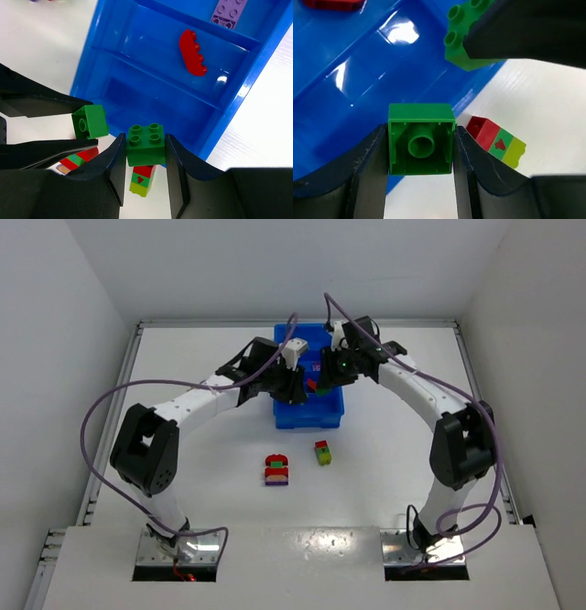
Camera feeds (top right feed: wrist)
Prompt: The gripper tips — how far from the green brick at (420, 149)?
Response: 0.012 metres

